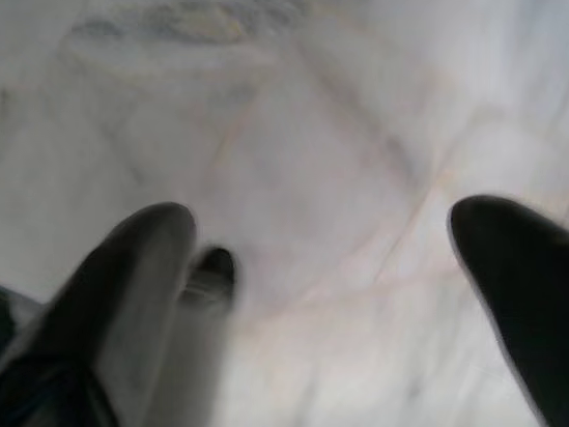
> Find the real distance, not the image one, between the spot at <152, 17> and the spot at <549, 138>. (Unit: centimetres) Reply in plain English.
Estimated: 61.8 cm.
> Report the depth value at the spot at <408, 405>. (Unit: centimetres) Reply in plain English.
I'd say 62.0 cm.
> For this image, determine the depth of the spot at <250, 222>. (Unit: centimetres) Reply in plain English.
62.4 cm, roughly.
> Is the gap between the camera and the spot at <549, 138> smaller than 30 cm? (Y/N)
N
> Guess how far the spot at <285, 376> is from the lens. (Unit: centimetres) Reply in plain English.
The depth is 62.6 cm.
> Depth of the spot at <70, 37> from the viewer in centimetres? Reply in plain English.
The spot at <70, 37> sits about 64.6 cm away.
> Estimate how far from the lens the spot at <152, 17> is. (Unit: centimetres) Reply in plain English.
Roughly 63.2 cm.
> What's the range from the camera to the spot at <340, 74> in centimetres? Reply in plain English.
It's roughly 62.1 cm from the lens.
